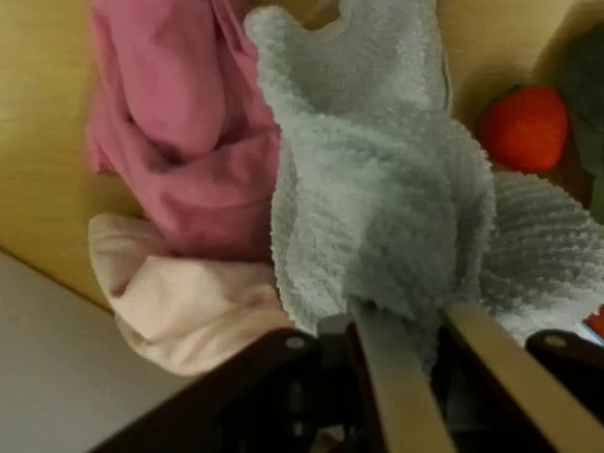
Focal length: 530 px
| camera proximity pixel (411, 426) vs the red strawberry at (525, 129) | Pixel (411, 426) |
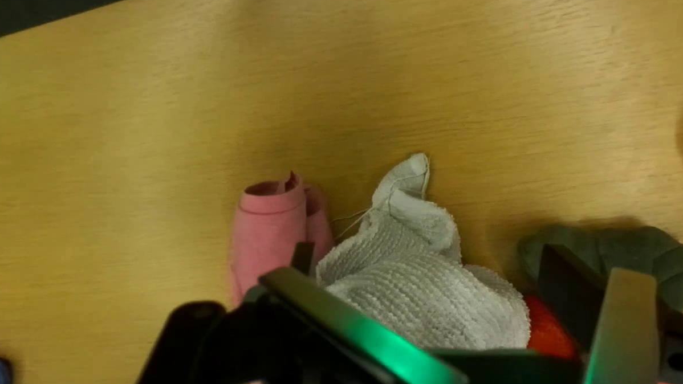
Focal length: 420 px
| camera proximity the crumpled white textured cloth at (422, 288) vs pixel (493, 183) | The crumpled white textured cloth at (422, 288) |
